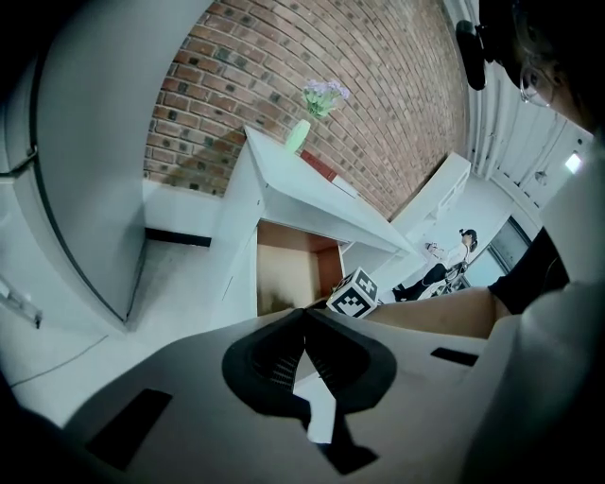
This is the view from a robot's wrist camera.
1. how about the open drawer, is it farther than 680 millimetres from the camera
No
2. At what distance from the camera does the point at [350, 183] appear? I need it in millimeters.
1061 millimetres
3. Depth-wise, which is further back, the point at [327, 171] or the point at [295, 224]?
The point at [327, 171]
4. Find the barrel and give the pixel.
I can't tell, because I don't see any barrel.
